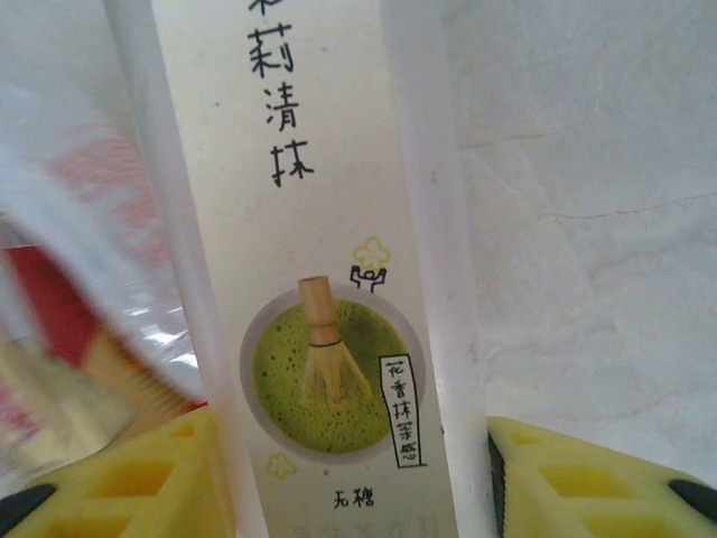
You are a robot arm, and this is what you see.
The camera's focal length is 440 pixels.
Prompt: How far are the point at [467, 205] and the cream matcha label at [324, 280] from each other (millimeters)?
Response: About 132 mm

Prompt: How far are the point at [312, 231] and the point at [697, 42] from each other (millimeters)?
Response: About 182 mm

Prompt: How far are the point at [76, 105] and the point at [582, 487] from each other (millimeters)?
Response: About 248 mm

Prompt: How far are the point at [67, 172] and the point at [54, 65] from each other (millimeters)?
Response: About 100 mm

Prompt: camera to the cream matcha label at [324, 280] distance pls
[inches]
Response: About 2.5 in

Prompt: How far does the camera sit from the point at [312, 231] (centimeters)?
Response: About 6.3 cm

